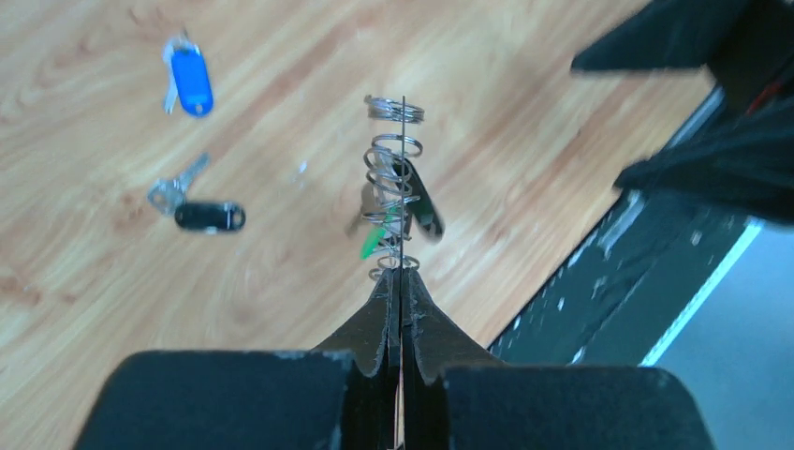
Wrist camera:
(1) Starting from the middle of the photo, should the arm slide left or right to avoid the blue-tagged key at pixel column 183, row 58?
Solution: right
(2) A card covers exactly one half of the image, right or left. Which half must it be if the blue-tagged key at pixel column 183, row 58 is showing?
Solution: right
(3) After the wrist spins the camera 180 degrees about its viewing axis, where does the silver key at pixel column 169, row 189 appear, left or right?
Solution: right
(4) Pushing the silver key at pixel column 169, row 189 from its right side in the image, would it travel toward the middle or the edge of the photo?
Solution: the edge
